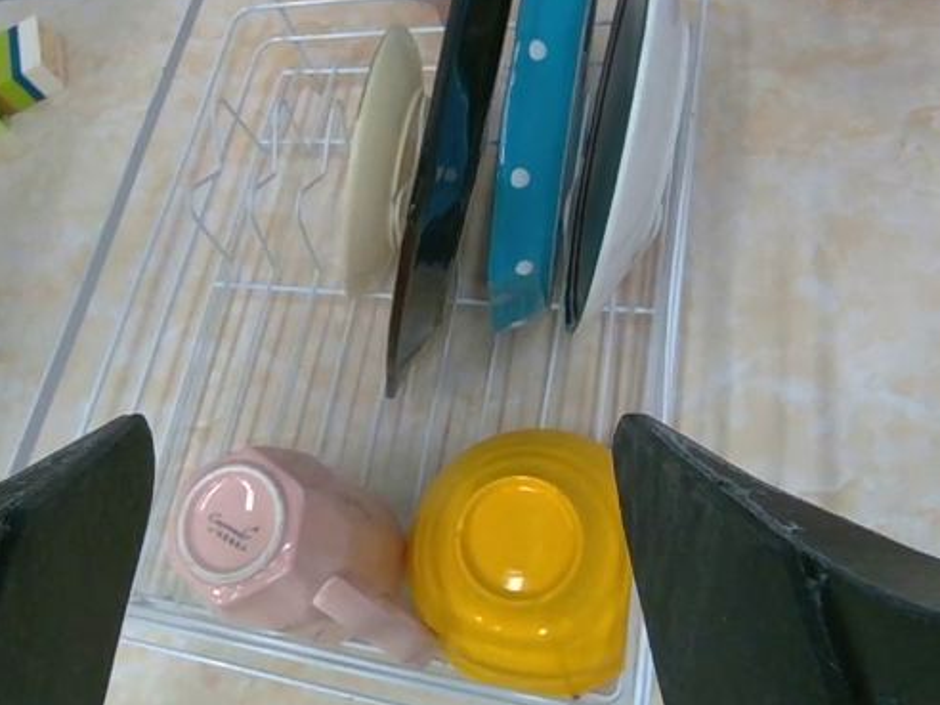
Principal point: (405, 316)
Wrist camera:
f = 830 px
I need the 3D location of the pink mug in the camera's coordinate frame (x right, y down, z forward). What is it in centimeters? (-4.8, 8.6, 32.3)
